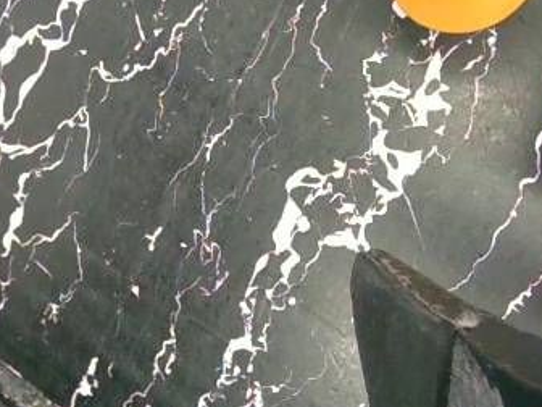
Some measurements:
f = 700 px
Input: At what distance from the camera does pixel 23,226 appear?
Output: Somewhere near 44.7 cm.
Input: Is pixel 145,202 nearer the camera than pixel 531,88 is?
Output: no
Input: From the camera, how far is pixel 496,134?
Output: Estimated at 36.3 cm.
Input: Which is farther away in this picture, pixel 370,160 or pixel 10,49?
Output: Pixel 10,49, I'd say.
Input: Pixel 496,134 and pixel 10,49: distance?
Output: Roughly 30.4 cm in a straight line.
Input: Pixel 512,255 is less than 80 cm from camera, true?
Output: yes
